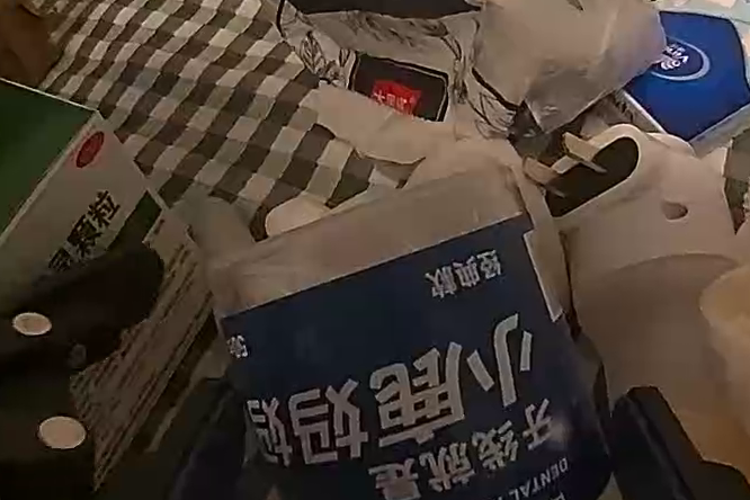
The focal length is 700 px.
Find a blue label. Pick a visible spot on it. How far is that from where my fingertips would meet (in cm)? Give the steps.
Where the fingertips would meet: at (434, 405), depth ~ 12.9 cm
Blue label: at (414, 394), depth ~ 9.6 cm
Ahead = object depth - fingertip depth = 9.6 - 12.9 = -3.3 cm
Right of the fingertips ~ -0.3 cm
Down from the fingertips ~ -1.1 cm
Straight-line distance = sqrt(ahead**2 + right**2 + down**2) = sqrt((-3.3)**2 + (-0.3)**2 + (-1.1)**2) = 3.5 cm
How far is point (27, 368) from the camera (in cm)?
10.1
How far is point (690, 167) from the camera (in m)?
0.154
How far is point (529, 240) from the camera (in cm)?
11.1
